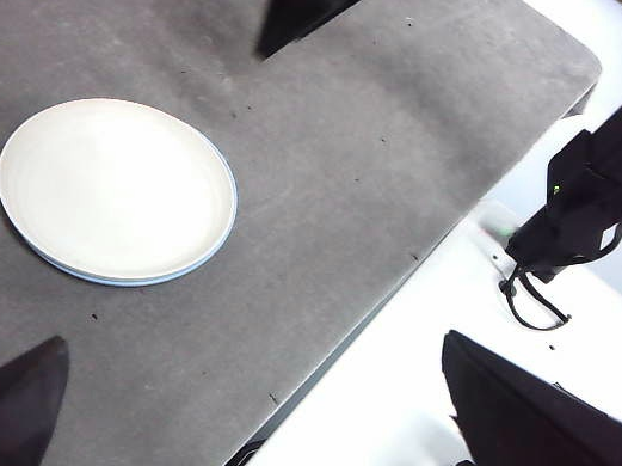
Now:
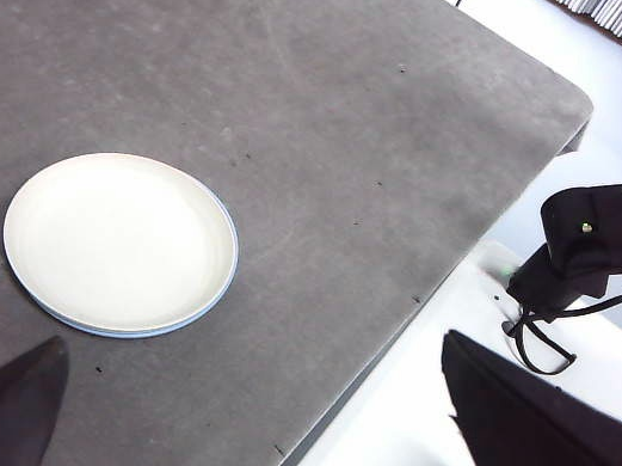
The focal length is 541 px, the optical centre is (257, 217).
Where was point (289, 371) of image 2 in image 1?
[285, 323]
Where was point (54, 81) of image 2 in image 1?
[49, 23]
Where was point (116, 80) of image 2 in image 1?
[113, 24]
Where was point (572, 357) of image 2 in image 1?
[566, 318]
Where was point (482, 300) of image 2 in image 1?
[481, 259]
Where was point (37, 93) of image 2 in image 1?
[31, 35]
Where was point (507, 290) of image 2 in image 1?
[506, 250]
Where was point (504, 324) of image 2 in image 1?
[500, 283]
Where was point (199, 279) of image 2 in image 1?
[197, 230]
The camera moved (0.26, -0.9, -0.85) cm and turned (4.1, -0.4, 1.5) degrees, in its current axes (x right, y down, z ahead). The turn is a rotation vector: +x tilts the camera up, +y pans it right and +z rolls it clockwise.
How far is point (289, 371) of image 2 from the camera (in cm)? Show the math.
In image 1: (285, 323)
Lens distortion: small
Without the rotation = (285, 323) rotated by (-4.1, 0.4, -1.5) degrees = (293, 363)
Parallax in y = 363 - 371 = -8 px, too small to triangulate
Depth by eye ≈ 48.2 cm
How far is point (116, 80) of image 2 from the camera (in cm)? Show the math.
In image 1: (113, 24)
Lens distortion: small
Without the rotation = (113, 24) rotated by (-4.1, 0.4, -1.5) degrees = (116, 71)
Parallax in y = 71 - 80 = -9 px, too small to triangulate
Depth by eye ≈ 66.8 cm
